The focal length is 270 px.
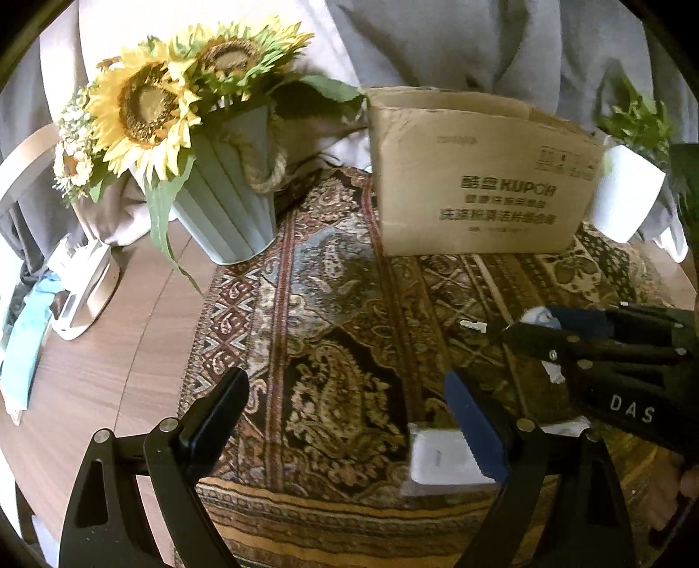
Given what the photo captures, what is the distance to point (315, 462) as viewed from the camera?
154mm

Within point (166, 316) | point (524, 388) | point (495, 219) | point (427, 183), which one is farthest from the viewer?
point (166, 316)

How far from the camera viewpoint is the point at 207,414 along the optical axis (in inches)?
2.95

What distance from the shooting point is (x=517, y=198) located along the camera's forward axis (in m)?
0.20

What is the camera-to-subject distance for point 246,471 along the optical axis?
0.15m

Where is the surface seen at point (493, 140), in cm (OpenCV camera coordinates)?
(11.3, -12.0, 15.7)

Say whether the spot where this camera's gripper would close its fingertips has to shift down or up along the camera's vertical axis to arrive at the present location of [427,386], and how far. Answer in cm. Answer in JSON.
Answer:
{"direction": "down", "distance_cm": 3.0}

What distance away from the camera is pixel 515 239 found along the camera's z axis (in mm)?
235

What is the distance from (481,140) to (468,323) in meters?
0.15

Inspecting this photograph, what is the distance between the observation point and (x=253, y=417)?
0.582 ft

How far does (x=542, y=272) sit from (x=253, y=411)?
0.31m

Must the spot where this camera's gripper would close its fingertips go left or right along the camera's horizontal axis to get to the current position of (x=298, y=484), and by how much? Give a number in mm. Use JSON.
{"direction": "left", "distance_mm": 32}

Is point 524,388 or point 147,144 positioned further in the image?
point 524,388

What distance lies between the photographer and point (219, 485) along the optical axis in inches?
5.62

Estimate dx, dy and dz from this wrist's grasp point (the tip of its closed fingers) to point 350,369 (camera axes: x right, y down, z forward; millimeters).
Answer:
(3, 20, 66)

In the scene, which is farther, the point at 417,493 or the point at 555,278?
the point at 555,278

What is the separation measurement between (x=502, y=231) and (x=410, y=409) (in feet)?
0.62

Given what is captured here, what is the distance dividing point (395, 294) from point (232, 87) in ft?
0.68

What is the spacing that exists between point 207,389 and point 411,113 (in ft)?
0.87

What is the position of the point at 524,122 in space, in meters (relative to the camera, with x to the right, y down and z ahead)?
(0.137, -0.133, 0.139)

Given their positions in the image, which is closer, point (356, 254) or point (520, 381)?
point (520, 381)

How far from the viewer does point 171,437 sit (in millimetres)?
61

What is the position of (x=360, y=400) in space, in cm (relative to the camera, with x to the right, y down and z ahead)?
(1.0, 7.4, 18.0)

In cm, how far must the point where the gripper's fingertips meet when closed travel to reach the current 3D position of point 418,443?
7.2

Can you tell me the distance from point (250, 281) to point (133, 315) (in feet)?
0.58

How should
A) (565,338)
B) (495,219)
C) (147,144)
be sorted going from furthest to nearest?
(495,219), (147,144), (565,338)

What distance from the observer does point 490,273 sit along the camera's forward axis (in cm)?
24.1
